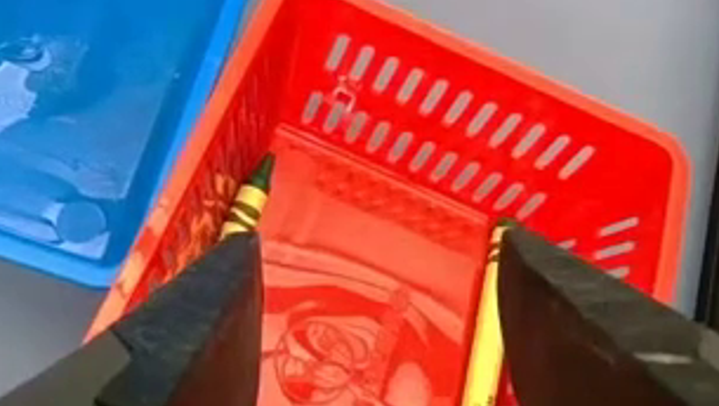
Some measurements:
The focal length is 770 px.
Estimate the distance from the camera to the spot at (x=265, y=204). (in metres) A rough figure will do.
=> 0.22
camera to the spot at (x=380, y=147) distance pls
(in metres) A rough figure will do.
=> 0.22
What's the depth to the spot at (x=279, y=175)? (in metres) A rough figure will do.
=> 0.22
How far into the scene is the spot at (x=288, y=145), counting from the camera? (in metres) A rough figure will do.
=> 0.23
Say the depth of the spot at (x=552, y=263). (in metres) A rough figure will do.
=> 0.09
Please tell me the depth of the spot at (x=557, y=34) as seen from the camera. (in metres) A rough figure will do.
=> 0.28
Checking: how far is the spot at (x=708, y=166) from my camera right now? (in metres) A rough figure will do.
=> 0.28
